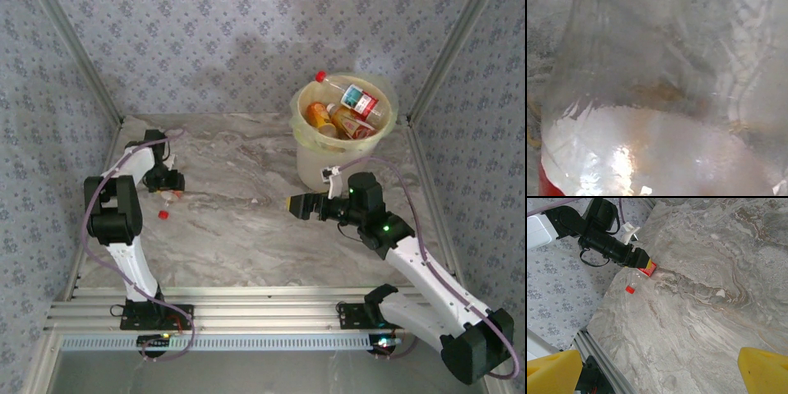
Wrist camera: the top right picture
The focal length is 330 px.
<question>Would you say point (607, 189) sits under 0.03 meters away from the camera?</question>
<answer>no</answer>
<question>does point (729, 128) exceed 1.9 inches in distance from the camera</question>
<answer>yes</answer>
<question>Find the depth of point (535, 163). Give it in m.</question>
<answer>0.118</answer>
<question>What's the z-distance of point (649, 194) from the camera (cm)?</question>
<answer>6.0</answer>
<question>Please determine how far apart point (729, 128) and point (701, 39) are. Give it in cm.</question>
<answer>3.3</answer>
